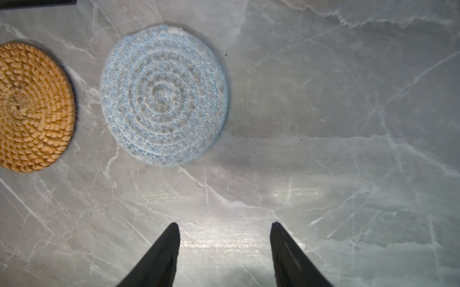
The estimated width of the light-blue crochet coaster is 104 millimeters.
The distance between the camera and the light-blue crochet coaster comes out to 132 millimeters.
